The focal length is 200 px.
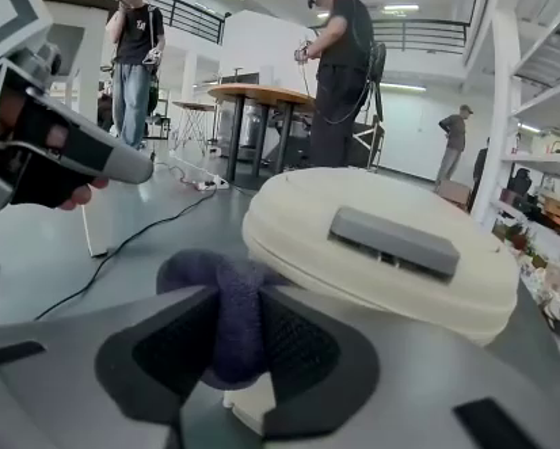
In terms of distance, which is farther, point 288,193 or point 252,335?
point 288,193

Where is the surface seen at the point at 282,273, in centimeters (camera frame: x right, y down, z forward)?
(0.2, 3.0, 12.7)

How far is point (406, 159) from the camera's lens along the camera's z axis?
4.742m

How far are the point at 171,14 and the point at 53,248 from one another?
5.831m

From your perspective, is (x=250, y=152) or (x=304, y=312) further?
(x=250, y=152)

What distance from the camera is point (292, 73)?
10.898 feet

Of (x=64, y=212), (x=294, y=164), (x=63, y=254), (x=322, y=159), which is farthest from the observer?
(x=294, y=164)

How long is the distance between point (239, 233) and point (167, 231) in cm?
31.4

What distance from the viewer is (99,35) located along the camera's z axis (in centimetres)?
24.3

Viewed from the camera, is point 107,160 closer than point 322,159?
Yes

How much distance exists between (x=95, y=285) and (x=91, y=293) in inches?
1.28

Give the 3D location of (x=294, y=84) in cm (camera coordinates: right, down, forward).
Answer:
(38.4, -261.2, 336.9)

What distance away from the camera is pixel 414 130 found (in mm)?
4405

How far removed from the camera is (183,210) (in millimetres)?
965

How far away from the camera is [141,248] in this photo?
0.626 m

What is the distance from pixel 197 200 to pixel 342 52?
1271 millimetres

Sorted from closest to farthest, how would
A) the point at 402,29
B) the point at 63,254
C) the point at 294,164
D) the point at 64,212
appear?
the point at 63,254 < the point at 64,212 < the point at 294,164 < the point at 402,29

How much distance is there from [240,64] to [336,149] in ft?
13.996

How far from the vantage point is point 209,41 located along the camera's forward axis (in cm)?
383.8

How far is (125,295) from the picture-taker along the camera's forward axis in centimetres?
44.9

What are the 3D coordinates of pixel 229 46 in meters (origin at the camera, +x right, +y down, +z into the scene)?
(-1.077, -4.404, 3.816)

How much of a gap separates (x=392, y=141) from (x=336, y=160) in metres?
4.583

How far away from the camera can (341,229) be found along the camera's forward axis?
0.338ft
